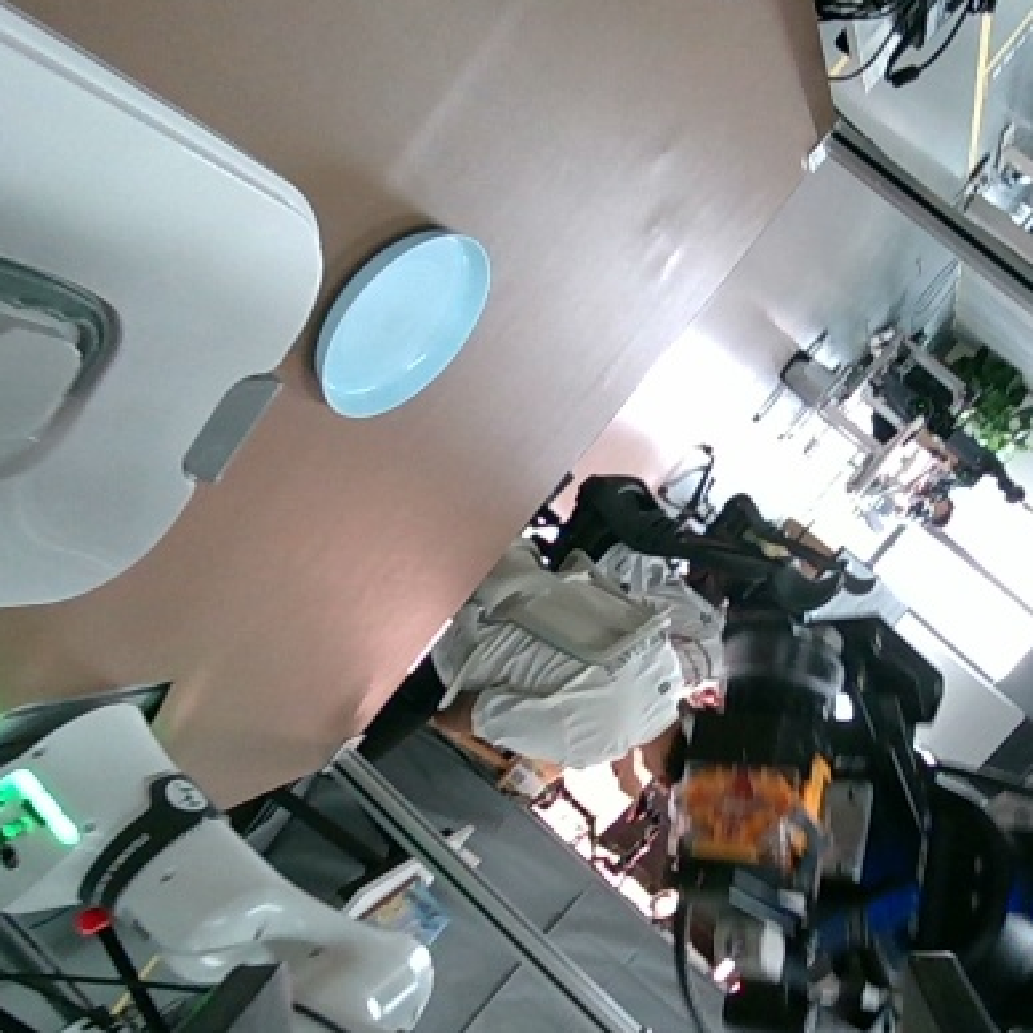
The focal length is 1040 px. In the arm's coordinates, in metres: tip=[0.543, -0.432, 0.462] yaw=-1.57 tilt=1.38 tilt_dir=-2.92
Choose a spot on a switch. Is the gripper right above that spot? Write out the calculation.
Switch: at (749, 808)
Going straight down, the gripper lands: left of the picture
Gap right in the picture ≈ 0.041 m
Gap up in the picture ≈ -0.131 m
Picture right, in the arm's axes = (cos(yaw), sin(yaw)) = (cos(-1.57), sin(-1.57)) = (0.001, -1.000)
Picture up, in the arm's axes = (-sin(yaw), cos(yaw)) = (1.000, 0.001)
Move = gap right × picture right + gap up × picture up = 0.041 × (0.001, -1.000) + (-0.131) × (1.000, 0.001) = (-0.131, -0.041) m
Target = tip + move = (0.543, -0.432) + (-0.131, -0.041) = (0.412, -0.473) m
Distance to move = √((-0.131)² + (-0.041)²) = 0.137 m
Lined up (within 0.02 m)? 0.137 ≥ 0.02, so no
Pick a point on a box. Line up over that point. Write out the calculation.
Box: at (51, 182)
Going straight down, the gripper lands: left of the picture
Gap right in the picture ≈ 0.043 m
Gap up in the picture ≈ -0.153 m
Picture right, in the arm's axes = (cos(yaw), sin(yaw)) = (cos(-1.57), sin(-1.57)) = (0.001, -1.000)
Picture up, in the arm's axes = (-sin(yaw), cos(yaw)) = (1.000, 0.001)
Move = gap right × picture right + gap up × picture up = 0.043 × (0.001, -1.000) + (-0.153) × (1.000, 0.001) = (-0.153, -0.043) m
Target = tip + move = (0.543, -0.432) + (-0.153, -0.043) = (0.390, -0.475) m
Distance to move = √((-0.153)² + (-0.043)²) = 0.159 m
Lined up before moving (within 0.02 m)? 0.159 ≥ 0.02, so no
